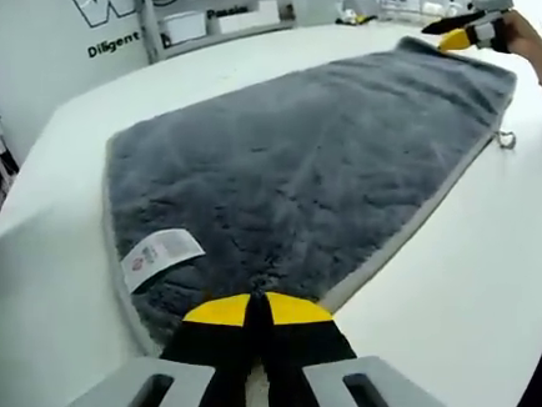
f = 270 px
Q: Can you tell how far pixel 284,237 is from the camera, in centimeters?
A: 15.1
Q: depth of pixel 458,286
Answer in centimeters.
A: 11.2
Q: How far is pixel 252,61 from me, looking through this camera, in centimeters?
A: 56.2
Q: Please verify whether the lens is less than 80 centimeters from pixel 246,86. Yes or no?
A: yes
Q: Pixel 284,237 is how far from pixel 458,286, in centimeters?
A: 10.6
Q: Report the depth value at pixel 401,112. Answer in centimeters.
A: 25.3
